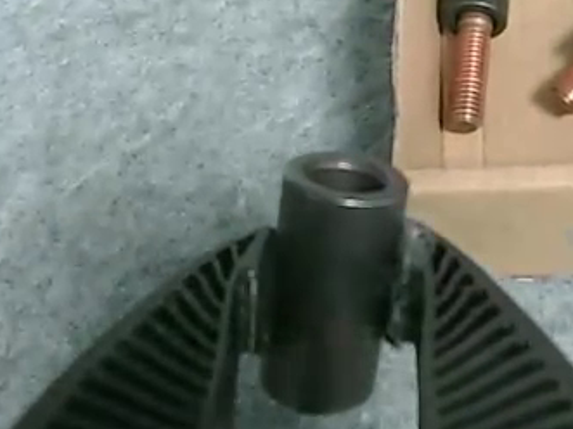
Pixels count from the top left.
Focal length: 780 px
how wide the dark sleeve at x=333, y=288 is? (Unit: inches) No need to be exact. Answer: Roughly 1 inch
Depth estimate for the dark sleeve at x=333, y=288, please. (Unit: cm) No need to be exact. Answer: Roughly 11 centimetres
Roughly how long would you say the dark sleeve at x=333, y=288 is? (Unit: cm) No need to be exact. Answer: Roughly 4 centimetres
